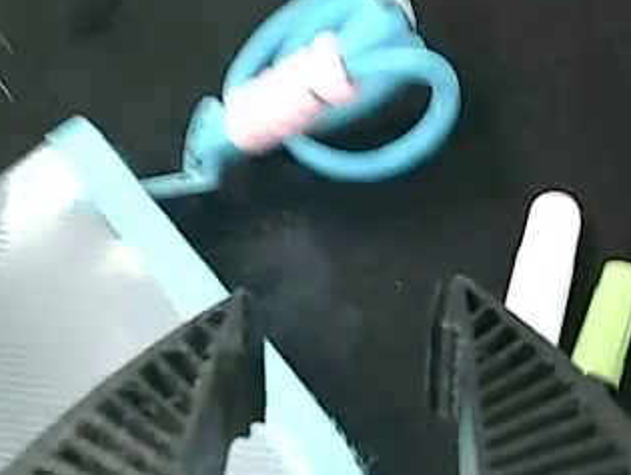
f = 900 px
the point at 423,65 depth (from camera) ... 205 mm
distance from camera to the point at 305,313 ... 212 mm
camera-to-point at 515,101 distance ... 223 mm
far object the point at 11,9 vs the point at 59,249 ... The point at 11,9
straight-line distance the point at 59,249 to the point at 305,313 ... 70 mm
measured depth of the point at 231,371 ... 123 mm
